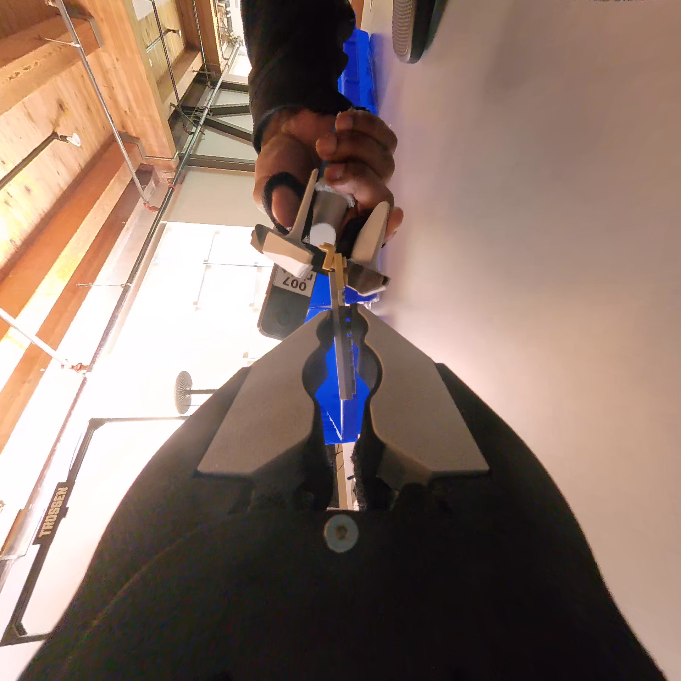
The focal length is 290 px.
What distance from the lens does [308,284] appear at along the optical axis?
0.288 metres

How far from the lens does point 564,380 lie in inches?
5.21

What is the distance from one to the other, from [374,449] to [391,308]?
1.008 feet

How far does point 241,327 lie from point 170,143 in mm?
3389

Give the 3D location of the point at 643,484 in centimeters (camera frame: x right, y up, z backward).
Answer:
(10.9, -5.2, -10.2)

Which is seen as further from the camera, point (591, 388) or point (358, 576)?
point (591, 388)

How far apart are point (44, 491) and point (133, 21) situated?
5.083 m

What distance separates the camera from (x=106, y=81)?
3721 mm

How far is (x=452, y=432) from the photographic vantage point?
0.073 m

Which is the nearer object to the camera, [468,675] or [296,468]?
[468,675]

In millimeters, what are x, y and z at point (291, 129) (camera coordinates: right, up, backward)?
(-38, 165, -223)

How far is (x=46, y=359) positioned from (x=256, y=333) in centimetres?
194.6

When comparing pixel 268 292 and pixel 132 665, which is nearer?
pixel 132 665

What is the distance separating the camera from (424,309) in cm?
27.3

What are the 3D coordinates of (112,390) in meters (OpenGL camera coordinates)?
(-2.269, -0.497, -2.849)

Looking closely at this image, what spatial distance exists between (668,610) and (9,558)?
10.466 ft

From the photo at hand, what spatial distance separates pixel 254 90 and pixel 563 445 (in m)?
0.321

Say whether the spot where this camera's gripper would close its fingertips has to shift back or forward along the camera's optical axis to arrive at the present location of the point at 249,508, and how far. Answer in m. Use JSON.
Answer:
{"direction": "back", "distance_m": 0.094}

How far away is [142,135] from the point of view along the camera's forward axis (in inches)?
168.19

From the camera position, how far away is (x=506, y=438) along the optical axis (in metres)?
0.071

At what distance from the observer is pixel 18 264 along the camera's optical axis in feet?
8.872

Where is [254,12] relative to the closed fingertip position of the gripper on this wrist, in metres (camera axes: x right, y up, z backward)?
(-0.066, 0.235, -0.067)

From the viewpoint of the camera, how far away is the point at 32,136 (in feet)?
9.383

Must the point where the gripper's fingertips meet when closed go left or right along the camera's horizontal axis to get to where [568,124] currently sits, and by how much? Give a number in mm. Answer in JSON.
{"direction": "right", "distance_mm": 104}

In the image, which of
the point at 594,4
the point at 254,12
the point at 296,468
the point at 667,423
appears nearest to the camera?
the point at 296,468

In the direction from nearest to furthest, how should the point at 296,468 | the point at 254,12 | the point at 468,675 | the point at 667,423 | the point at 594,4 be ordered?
the point at 468,675 → the point at 296,468 → the point at 667,423 → the point at 594,4 → the point at 254,12

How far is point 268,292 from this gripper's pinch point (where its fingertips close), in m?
0.149
